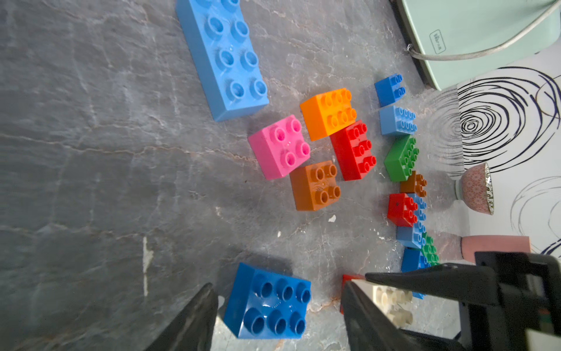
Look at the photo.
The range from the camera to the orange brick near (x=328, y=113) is 163 millimetres.
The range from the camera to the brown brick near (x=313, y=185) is 144 millimetres.
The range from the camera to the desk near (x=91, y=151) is 85 millimetres.
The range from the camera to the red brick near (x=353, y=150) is 184 millimetres.
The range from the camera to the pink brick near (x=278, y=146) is 126 millimetres.
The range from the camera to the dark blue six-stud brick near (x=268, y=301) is 110 millimetres.
